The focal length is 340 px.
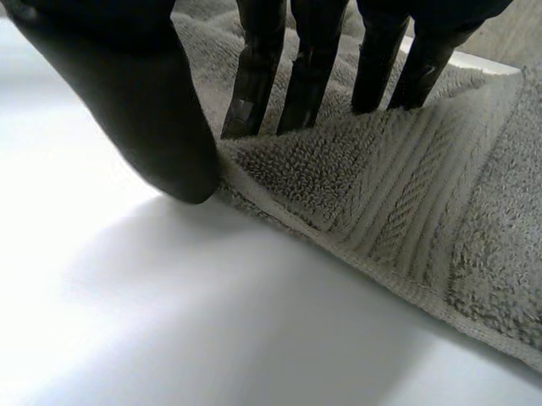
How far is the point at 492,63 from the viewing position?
581mm

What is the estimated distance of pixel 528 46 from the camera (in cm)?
55.0

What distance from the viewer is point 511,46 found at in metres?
0.565

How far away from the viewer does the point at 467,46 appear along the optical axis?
61.4 centimetres
